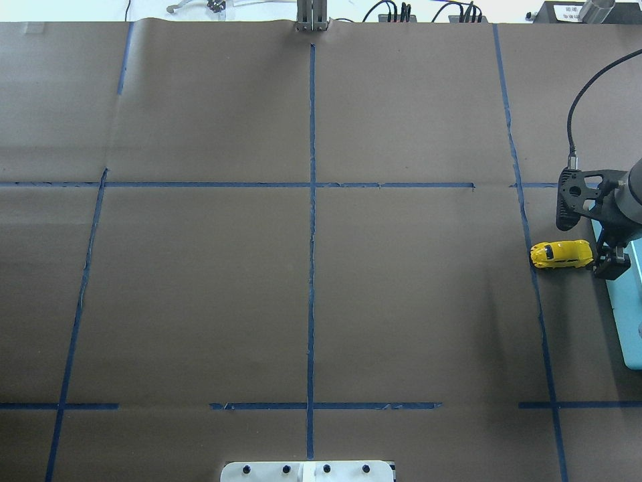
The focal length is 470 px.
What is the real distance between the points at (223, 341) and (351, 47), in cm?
67.6
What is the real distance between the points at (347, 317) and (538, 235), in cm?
38.6
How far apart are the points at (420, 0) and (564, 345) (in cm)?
90.8
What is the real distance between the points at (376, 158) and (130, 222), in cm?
48.2
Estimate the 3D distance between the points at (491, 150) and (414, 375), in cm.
46.8
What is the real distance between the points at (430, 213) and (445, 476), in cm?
44.5
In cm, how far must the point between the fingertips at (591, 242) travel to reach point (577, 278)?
9.9
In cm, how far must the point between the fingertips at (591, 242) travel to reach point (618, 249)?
10.8
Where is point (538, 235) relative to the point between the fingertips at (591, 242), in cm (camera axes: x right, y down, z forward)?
-3.8, -1.3, 10.3
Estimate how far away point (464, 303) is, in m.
0.821
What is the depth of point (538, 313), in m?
0.816
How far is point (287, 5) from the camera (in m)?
1.192
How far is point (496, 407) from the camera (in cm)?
76.0
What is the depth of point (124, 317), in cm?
80.2
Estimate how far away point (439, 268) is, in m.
0.839
